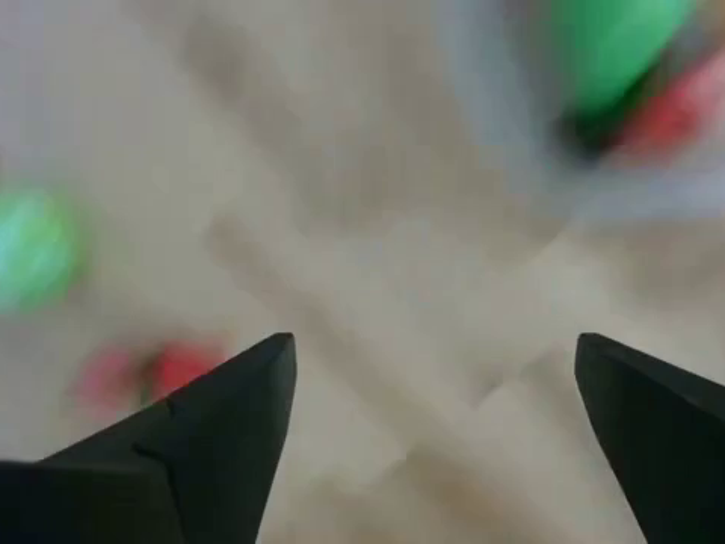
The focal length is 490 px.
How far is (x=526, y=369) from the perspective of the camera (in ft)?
0.88

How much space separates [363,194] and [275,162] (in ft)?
0.14

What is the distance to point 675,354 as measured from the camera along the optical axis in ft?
0.84

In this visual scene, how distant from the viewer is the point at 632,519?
0.29 metres

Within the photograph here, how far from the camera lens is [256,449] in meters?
0.08

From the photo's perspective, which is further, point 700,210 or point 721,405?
point 700,210

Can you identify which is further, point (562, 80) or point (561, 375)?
point (561, 375)

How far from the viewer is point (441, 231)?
247mm

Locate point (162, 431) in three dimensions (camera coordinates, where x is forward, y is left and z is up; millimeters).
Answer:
(65, 26, -21)

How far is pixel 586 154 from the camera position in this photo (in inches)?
8.37

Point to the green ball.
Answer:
[6,250]

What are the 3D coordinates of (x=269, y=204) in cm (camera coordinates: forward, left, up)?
(23.6, 4.3, 3.2)

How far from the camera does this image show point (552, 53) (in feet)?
0.68

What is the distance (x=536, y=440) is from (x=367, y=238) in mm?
158

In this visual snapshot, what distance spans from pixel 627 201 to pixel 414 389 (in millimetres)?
147

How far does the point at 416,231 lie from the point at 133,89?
0.471ft

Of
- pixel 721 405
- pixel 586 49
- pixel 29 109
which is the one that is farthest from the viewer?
pixel 29 109

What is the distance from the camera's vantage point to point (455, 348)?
269 millimetres
